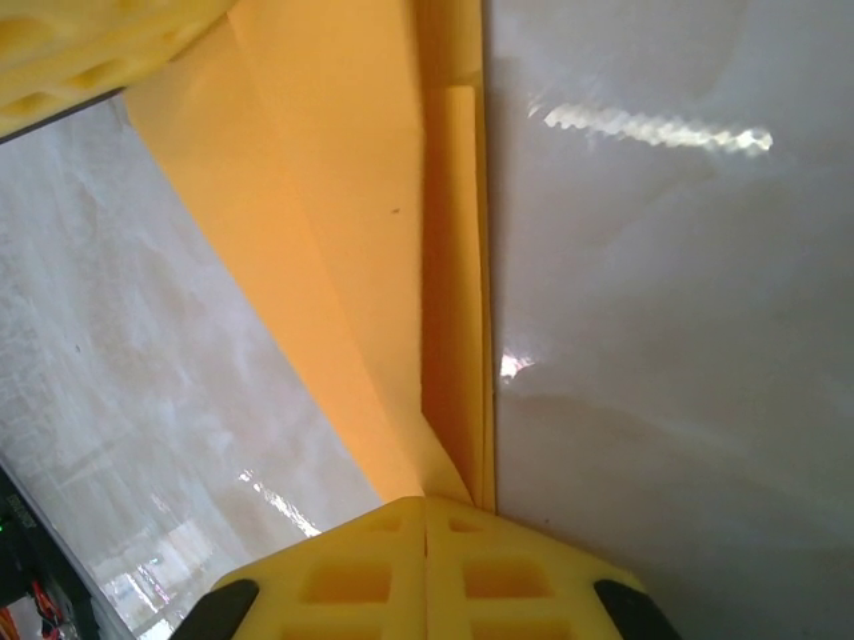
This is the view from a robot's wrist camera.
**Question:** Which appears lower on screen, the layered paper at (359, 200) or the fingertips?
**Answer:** the fingertips

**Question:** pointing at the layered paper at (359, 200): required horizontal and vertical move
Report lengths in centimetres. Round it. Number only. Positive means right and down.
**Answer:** (-1, -6)

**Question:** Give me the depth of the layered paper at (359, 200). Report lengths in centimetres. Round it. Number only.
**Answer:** 8

